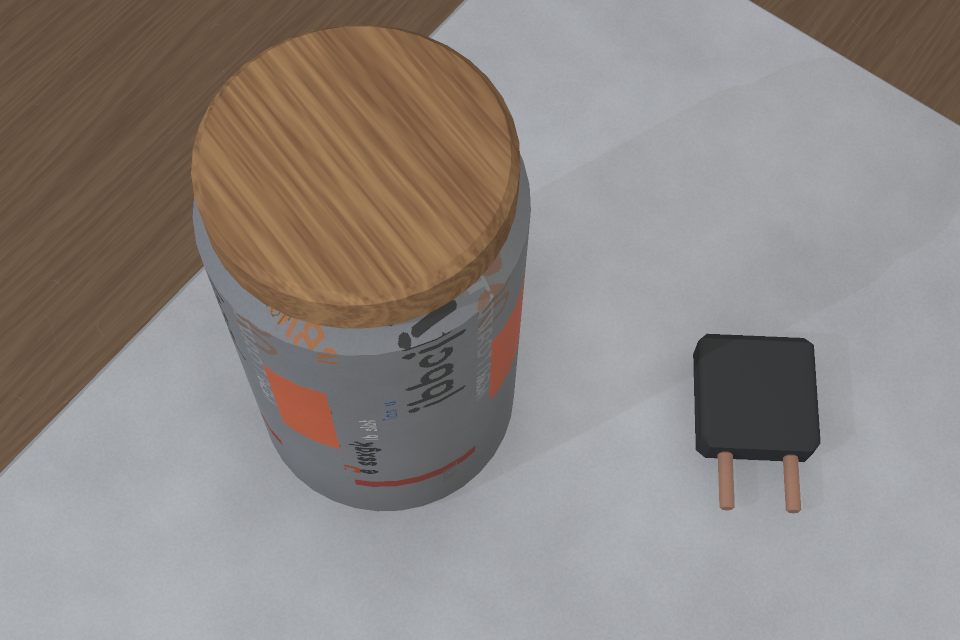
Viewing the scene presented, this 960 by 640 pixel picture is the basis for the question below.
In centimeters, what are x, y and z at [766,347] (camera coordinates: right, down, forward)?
(8.5, 0.8, 39.4)

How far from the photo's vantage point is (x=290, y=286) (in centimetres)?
26.4

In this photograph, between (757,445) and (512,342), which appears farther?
(757,445)

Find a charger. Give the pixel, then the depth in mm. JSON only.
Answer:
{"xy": [756, 406], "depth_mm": 386}

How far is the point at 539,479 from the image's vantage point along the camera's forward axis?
0.391 m

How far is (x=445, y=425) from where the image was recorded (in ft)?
1.084

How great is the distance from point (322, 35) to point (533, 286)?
0.148m

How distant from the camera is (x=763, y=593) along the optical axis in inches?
14.87

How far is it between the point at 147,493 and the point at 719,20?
0.249 metres

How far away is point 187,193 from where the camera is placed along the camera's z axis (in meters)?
1.229

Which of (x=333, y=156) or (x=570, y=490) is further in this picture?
(x=570, y=490)

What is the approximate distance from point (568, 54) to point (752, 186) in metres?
0.078

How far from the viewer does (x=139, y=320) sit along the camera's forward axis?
3.852ft

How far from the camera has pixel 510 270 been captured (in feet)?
0.944

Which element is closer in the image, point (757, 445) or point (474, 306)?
point (474, 306)

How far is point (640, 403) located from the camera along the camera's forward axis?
15.82 inches

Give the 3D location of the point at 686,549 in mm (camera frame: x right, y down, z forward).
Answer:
(59, 66, 383)

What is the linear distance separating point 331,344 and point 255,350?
28 millimetres
